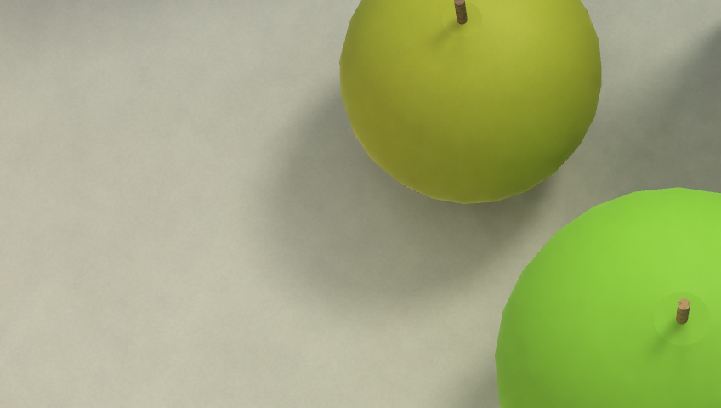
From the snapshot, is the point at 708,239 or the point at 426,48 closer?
the point at 708,239

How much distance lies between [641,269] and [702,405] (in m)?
0.03

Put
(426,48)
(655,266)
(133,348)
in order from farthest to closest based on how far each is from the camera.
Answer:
1. (133,348)
2. (426,48)
3. (655,266)

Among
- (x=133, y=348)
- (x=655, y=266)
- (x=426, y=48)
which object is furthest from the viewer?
(x=133, y=348)

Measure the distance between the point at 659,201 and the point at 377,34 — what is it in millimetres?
81

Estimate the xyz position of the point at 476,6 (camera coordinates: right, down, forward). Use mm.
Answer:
(28, -47, 441)

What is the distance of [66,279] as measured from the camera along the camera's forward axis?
49.5 centimetres

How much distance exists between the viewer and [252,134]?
503mm

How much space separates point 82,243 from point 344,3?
0.10 meters

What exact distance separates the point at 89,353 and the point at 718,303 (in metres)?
0.17

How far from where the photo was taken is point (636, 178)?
486mm

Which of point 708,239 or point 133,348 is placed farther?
point 133,348

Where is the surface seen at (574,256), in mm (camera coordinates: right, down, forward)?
(47, 12, 410)

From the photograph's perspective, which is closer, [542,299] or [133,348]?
[542,299]

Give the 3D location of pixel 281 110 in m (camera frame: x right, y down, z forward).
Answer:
(-0.021, -0.026, 0.505)

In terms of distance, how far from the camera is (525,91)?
0.44 meters

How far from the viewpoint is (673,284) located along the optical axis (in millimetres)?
396

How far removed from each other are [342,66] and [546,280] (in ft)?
0.28

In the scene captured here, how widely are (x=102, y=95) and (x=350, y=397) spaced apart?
11.2 cm

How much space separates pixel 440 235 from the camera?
487 mm

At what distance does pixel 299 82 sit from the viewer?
1.664 feet

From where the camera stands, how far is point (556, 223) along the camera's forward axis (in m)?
0.48

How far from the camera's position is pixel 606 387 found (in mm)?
394
